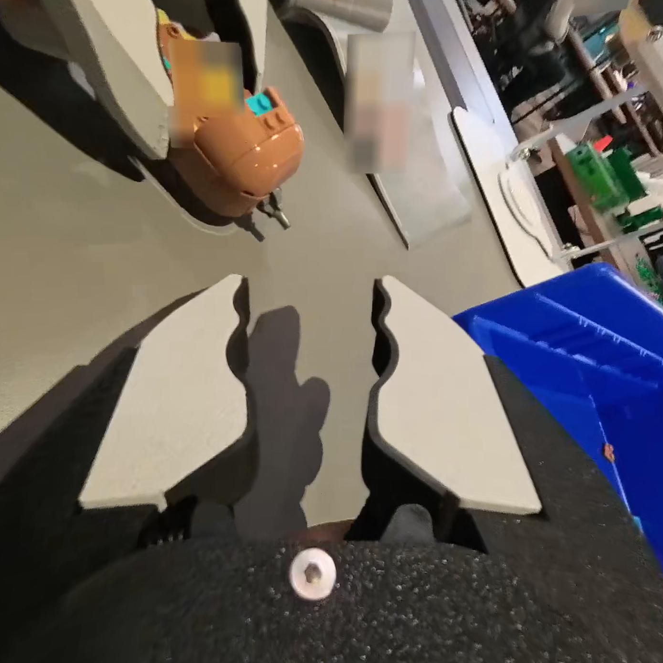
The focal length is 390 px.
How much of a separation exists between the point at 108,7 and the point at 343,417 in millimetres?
166

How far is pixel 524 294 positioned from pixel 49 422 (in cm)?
17.9

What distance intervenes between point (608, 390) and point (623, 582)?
33.9 cm

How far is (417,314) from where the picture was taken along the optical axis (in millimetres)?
109

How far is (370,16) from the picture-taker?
0.988 ft

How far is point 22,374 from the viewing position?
0.106 m

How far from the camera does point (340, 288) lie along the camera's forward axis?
206mm

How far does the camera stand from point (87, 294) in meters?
0.123

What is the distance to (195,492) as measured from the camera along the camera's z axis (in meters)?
0.066

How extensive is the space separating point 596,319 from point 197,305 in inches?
7.70

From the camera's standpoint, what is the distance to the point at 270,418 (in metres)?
0.155

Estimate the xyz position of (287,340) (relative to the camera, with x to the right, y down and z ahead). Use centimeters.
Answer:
(-2.0, 0.3, 17.2)

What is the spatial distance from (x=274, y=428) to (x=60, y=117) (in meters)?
0.143

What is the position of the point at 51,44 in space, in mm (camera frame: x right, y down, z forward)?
(-89, -91, 112)

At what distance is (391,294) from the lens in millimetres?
116

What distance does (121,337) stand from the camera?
127 mm

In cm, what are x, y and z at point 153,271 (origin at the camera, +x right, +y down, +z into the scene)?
(-6.7, -2.3, 14.0)

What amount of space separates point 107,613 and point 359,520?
0.438ft
